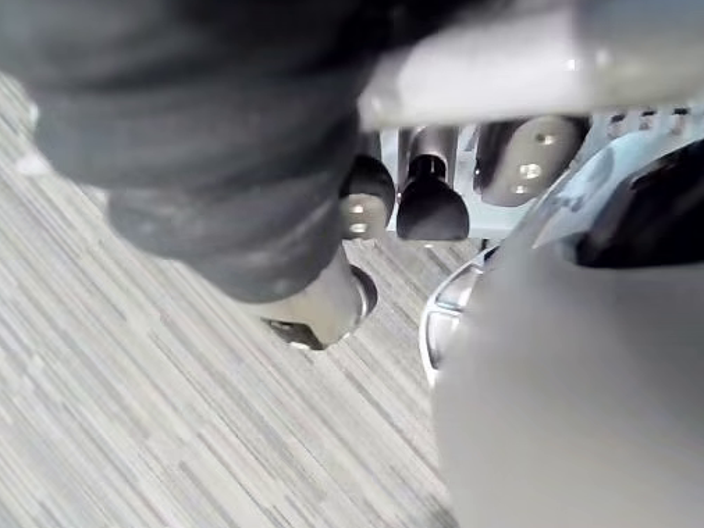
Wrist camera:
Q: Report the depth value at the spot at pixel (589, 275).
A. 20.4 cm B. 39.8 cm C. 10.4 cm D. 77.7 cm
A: C
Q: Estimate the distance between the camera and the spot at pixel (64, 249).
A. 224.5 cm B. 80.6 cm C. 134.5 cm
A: B
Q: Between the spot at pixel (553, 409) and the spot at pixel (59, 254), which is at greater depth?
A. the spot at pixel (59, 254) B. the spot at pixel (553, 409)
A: A
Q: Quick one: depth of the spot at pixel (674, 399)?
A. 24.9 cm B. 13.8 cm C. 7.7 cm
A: C
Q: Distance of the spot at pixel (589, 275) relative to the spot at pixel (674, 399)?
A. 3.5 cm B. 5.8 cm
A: A
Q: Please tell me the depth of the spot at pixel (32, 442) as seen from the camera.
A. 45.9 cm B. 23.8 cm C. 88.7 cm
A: C
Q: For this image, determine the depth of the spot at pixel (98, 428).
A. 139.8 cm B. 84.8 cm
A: B
